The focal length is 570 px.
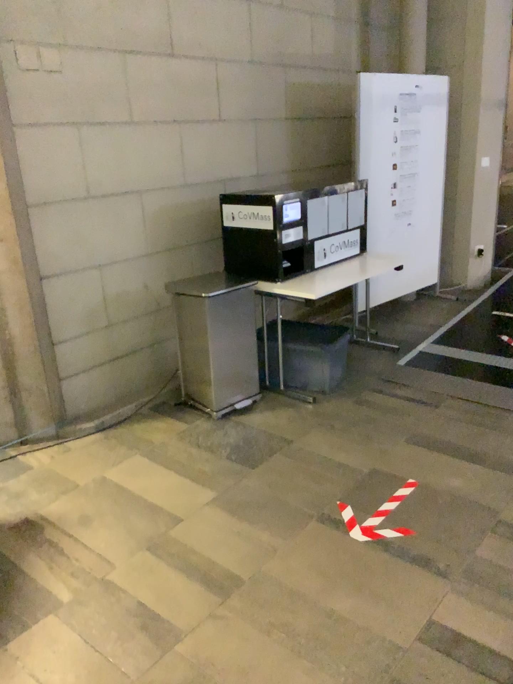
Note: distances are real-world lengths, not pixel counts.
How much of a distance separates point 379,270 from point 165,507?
6.89ft

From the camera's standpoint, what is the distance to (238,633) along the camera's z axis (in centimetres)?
187

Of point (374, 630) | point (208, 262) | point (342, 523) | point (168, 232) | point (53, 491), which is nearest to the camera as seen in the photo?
point (374, 630)

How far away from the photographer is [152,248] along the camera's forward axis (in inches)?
147

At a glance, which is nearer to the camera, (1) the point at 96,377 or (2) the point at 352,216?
(1) the point at 96,377

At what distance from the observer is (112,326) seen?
3.58m

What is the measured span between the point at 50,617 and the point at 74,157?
2315 mm

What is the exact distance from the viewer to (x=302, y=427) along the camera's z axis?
319 cm

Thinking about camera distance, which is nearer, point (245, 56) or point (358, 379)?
point (358, 379)

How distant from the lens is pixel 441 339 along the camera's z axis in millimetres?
4324

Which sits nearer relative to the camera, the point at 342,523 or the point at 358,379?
the point at 342,523

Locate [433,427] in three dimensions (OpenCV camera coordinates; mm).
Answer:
(963, 505, 3105)

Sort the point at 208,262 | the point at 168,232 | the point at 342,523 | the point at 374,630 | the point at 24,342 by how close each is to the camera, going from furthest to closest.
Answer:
the point at 208,262, the point at 168,232, the point at 24,342, the point at 342,523, the point at 374,630

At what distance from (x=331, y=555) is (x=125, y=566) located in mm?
794

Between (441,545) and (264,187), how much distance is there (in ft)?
10.1

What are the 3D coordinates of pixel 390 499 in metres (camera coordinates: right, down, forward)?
(0.59, 0.73, 2.51)

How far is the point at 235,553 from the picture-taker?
88.4 inches

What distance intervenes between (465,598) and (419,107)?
402 cm

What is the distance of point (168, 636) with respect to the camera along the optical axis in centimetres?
188

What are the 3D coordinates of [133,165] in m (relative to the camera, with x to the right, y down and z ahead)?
(-0.75, -1.03, 3.51)

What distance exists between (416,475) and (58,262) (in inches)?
87.0

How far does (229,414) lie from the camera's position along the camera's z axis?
132 inches

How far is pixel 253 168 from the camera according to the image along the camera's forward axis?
173 inches
